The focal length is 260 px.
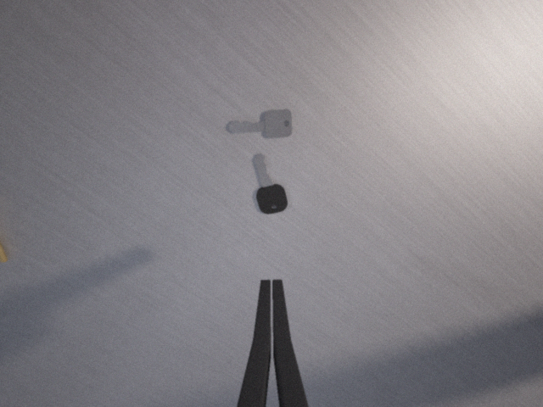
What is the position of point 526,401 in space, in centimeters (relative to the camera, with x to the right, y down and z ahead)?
(26.6, 20.7, 26.7)

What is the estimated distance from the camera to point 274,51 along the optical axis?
162 millimetres

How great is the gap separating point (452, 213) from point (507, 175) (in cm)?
4.3

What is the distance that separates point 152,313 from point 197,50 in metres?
0.230

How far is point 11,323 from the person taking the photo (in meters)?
0.260

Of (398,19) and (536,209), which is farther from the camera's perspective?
(536,209)

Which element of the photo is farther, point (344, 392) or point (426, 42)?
point (344, 392)

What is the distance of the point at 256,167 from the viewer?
0.623 feet

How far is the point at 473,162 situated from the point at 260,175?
152 mm

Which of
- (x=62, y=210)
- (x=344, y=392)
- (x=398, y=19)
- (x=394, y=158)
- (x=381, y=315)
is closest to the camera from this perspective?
(x=398, y=19)

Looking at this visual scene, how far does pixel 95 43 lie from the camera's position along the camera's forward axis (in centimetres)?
16.5

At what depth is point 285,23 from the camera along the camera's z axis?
0.157 meters

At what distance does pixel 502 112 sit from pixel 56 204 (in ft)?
1.101

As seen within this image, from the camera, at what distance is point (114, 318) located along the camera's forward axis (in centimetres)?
25.1

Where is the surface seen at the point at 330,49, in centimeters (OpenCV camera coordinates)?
(3.7, -9.6, 16.1)

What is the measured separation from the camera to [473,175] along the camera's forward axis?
7.27 inches

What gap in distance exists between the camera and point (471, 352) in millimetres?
246
